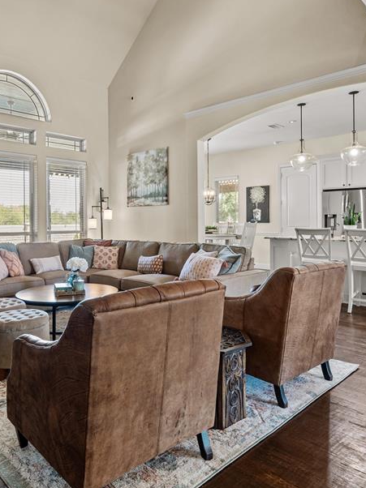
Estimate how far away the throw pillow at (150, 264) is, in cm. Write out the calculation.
Edge pixels: (137, 264), (162, 264)
True span ≈ 36.9 cm
Apparent span = 162 - 137 = 25 px
Focal length ≈ 370 px
Distance from the camera = focal length × true span / apparent span = 370 × 36.9 / 25 = 546.1 cm
